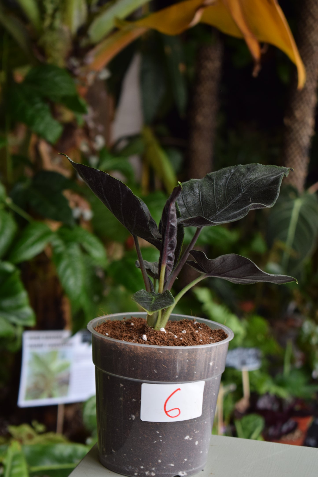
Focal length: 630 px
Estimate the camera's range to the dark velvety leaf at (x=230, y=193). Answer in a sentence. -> Judging by eye, the dark velvety leaf at (x=230, y=193) is 502 millimeters from the camera.
